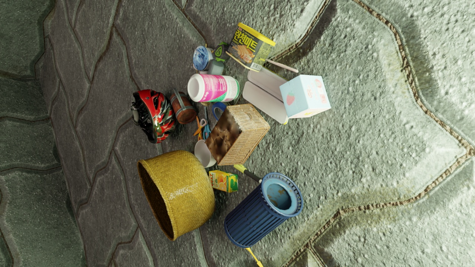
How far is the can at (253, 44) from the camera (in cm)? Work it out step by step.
Opposite edges: (232, 38), (266, 58)
Physical span across the view ≈ 12.2 cm
Span in the image = √((266 - 232)² + (58 - 38)²) = 39 px
Focal length ≈ 340 px
Distance from the camera = focal length × physical span / span in the image = 340 × 12.2 / 39 = 106.4 cm
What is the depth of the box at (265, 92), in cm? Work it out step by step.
Opposite edges: (243, 89), (288, 120)
Physical span across the view ≈ 16.8 cm
Span in the image = √((288 - 243)² + (120 - 89)²) = 55 px
Distance from the camera = focal length × physical span / span in the image = 340 × 16.8 / 55 = 103.9 cm
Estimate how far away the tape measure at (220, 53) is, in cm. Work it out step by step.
Opposite edges: (222, 41), (222, 62)
Physical span across the view ≈ 7.0 cm
Span in the image = 62 - 41 = 21 px
Distance from the camera = focal length × physical span / span in the image = 340 × 7.0 / 21 = 113.3 cm
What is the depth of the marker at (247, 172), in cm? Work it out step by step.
Opposite edges: (235, 164), (261, 182)
Physical span across the view ≈ 10.6 cm
Span in the image = √((261 - 235)² + (182 - 164)²) = 32 px
Distance from the camera = focal length × physical span / span in the image = 340 × 10.6 / 32 = 112.6 cm
